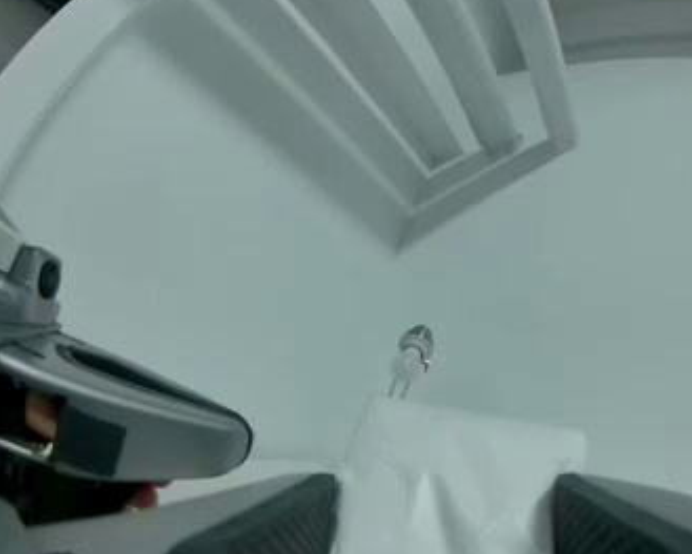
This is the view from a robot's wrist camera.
Q1. ok so the surface at (676,319) and the surface at (217,119), which one is further away from the camera in this shot
A1. surface at (217,119)

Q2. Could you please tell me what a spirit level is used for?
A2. A spirit level is used to check whether a surface is perfectly horizontal or vertical.

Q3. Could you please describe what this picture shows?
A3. A gripper with two dark ridged fingertips is at a soft-looking white item on a pale surface, with a small metallic and white object just beyond it, a grey device at the left and a pale slatted structure at the top.

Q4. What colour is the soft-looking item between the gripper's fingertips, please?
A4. White

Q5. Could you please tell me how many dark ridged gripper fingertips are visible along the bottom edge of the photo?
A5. Two

Q6. Looking at this photo, what's the depth of the spot at (438,521)? Measure in centimeters. Leave out the unit.
A6. 7.4

